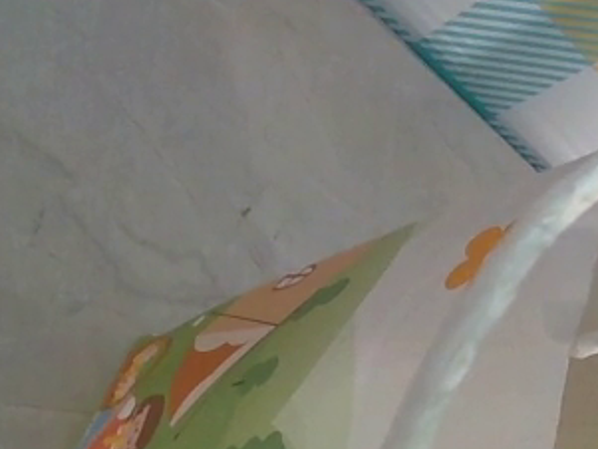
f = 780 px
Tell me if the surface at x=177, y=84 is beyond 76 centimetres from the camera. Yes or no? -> no
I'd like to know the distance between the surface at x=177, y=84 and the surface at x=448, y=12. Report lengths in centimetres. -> 21.9 centimetres
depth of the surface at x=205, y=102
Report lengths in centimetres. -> 43.9 centimetres
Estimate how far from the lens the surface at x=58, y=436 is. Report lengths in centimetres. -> 33.8 centimetres
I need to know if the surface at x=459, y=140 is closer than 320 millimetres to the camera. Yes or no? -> no
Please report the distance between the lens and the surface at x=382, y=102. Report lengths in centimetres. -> 52.6 centimetres
